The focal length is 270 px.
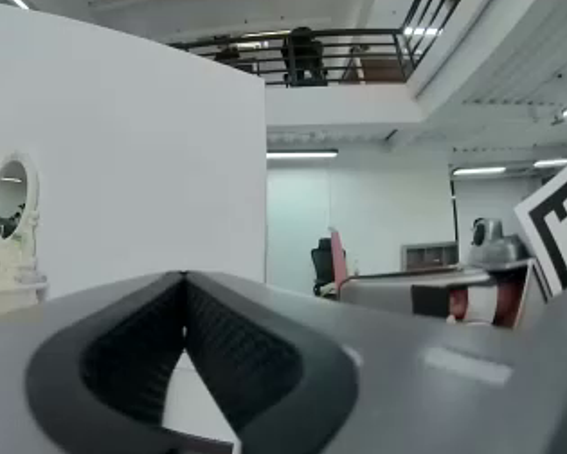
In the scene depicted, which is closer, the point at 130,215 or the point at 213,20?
the point at 130,215

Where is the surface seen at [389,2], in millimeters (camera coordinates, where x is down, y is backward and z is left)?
(-4525, -4816, -2715)

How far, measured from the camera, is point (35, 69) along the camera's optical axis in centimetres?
128.7

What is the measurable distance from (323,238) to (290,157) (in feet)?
4.21

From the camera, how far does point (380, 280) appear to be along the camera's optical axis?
21.2 centimetres

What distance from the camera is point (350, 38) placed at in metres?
3.27

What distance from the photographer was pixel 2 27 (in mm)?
1257

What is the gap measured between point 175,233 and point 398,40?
373.6 cm

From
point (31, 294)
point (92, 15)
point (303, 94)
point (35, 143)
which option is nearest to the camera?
point (31, 294)

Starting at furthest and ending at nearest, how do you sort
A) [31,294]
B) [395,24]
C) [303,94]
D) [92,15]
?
[395,24] → [92,15] → [303,94] → [31,294]

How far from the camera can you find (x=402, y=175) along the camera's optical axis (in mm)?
4339

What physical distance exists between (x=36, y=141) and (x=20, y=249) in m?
0.77

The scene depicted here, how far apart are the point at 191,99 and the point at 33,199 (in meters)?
1.23

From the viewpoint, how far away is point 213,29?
16.467ft

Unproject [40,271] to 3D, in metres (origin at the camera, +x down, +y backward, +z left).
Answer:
(0.379, -1.270, 1.418)

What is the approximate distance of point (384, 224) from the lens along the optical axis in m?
4.27

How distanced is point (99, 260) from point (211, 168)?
81.5 centimetres

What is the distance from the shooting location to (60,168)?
129.7cm

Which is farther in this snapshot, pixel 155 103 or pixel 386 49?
pixel 386 49

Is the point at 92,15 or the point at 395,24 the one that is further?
the point at 395,24

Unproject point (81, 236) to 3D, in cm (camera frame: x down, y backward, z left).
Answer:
(12.2, -129.8, 111.9)

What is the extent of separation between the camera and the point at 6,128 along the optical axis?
1.26 metres

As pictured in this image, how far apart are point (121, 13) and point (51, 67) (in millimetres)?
4548
